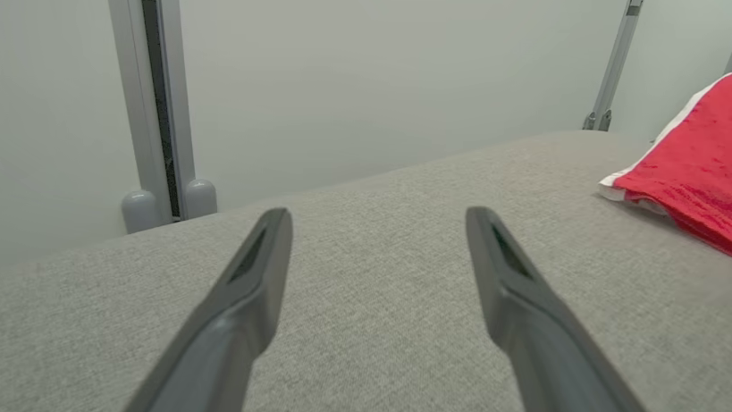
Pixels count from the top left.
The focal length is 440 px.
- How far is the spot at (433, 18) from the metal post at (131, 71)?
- About 44.3 cm.
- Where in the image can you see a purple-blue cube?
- I don't see any purple-blue cube in this image.
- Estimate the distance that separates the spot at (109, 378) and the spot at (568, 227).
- Approximately 28.4 cm.
